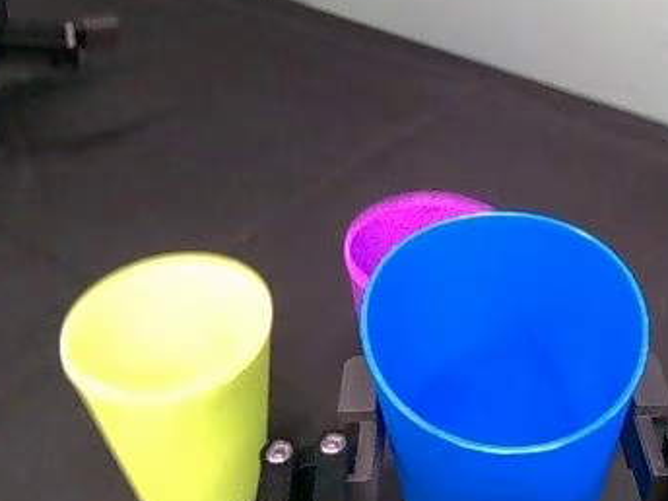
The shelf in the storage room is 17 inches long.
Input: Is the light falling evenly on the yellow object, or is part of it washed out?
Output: Part of it is washed out, with the inside looking almost white.
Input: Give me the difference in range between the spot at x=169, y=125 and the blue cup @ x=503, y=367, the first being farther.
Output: 33.2 centimeters
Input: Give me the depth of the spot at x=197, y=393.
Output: 23.0 centimeters
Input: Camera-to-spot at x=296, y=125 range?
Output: 52.5 centimeters
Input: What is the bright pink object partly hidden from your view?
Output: A cup
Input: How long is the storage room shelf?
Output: The storage room shelf is 17 inches long.
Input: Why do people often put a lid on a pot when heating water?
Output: A lid traps heat so the water boils sooner.
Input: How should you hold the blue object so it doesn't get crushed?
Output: Grip its sides gently
